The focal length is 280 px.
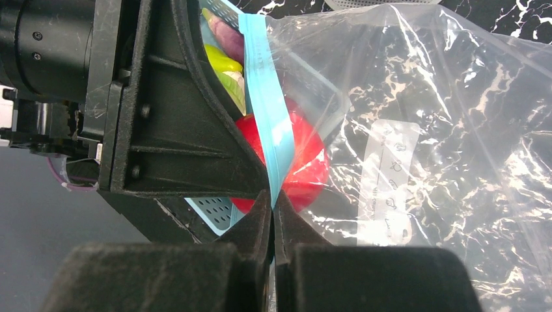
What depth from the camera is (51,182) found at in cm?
49.3

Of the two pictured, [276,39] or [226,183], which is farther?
[276,39]

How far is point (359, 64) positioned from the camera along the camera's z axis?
0.38m

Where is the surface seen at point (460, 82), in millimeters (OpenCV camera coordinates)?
(229, -95, 347)

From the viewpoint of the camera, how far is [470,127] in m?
0.34

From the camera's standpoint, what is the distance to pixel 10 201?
51.3 centimetres

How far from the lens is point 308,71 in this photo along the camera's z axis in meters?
0.37

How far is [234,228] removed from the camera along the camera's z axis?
93 millimetres

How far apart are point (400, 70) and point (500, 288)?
0.927 feet

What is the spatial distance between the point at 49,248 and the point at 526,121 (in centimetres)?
73.1

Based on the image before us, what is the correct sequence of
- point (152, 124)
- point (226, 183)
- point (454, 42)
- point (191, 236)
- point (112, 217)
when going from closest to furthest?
point (152, 124)
point (226, 183)
point (454, 42)
point (191, 236)
point (112, 217)

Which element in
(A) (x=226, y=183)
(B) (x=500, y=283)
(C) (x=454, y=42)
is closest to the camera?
(A) (x=226, y=183)

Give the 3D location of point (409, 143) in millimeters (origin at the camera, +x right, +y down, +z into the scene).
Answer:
(169, -20, 359)

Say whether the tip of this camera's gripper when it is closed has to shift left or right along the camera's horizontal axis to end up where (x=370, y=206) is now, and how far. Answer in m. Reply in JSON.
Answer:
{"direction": "right", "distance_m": 0.122}

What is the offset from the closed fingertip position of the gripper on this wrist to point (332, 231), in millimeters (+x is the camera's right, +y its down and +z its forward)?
(75, 74, 215)

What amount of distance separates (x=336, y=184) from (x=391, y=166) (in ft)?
0.24

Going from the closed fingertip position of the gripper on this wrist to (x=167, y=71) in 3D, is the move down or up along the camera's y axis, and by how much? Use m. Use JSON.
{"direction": "up", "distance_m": 0.057}

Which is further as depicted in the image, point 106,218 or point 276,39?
point 106,218

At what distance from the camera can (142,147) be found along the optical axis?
125 mm

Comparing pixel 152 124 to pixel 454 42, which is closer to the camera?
pixel 152 124

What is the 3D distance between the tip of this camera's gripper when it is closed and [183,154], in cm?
5.0

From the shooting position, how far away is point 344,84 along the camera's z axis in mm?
374

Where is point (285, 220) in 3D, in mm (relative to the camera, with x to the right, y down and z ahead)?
(3, 22, 101)

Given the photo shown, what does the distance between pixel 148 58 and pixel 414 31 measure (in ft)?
1.19

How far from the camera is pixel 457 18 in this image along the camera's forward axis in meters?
0.35

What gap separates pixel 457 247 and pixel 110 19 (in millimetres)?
399

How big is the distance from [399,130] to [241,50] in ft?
0.76
